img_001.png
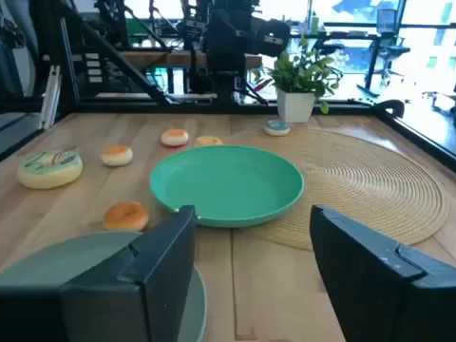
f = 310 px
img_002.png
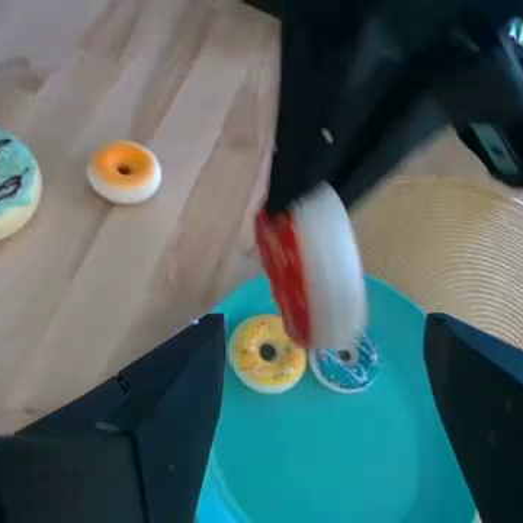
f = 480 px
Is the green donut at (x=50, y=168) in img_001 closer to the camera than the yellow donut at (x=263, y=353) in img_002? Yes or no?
No.
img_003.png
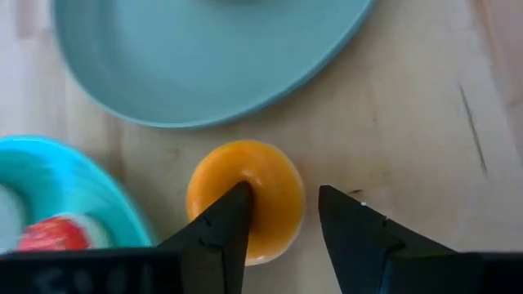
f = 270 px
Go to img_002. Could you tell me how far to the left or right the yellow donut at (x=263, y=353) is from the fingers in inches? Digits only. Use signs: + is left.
1.1
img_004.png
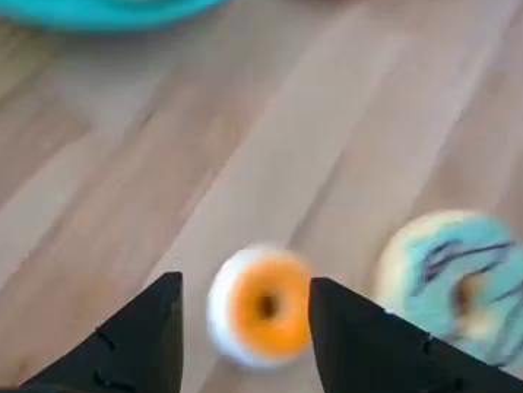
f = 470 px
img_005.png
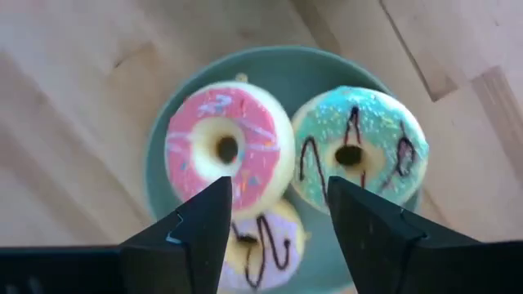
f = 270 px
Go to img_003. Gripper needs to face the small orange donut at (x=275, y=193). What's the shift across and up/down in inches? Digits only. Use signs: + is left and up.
(0.2, 0.2)
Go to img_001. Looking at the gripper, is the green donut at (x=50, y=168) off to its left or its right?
left
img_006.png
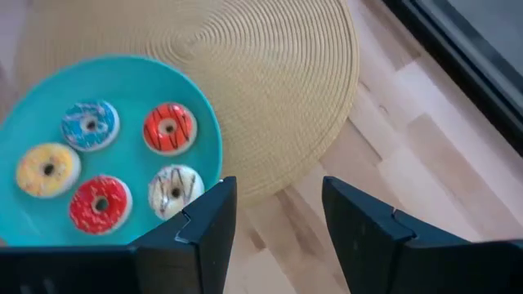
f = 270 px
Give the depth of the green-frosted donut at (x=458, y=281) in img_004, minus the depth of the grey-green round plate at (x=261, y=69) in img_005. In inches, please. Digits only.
1.3
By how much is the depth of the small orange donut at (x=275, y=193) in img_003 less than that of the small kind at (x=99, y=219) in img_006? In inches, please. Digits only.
4.8
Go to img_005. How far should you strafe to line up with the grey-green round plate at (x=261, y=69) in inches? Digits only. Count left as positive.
0.4
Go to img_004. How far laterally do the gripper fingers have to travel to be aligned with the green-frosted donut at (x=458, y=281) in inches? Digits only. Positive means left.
-3.8
